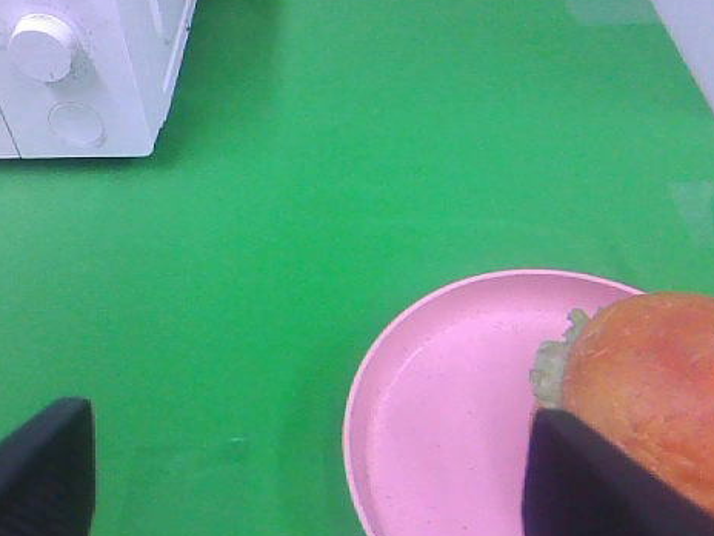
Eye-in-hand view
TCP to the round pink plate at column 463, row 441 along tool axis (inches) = 7.3
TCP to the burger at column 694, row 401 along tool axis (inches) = 4.3
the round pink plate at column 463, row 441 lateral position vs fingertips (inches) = 2.7 to the right
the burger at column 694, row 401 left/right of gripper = right
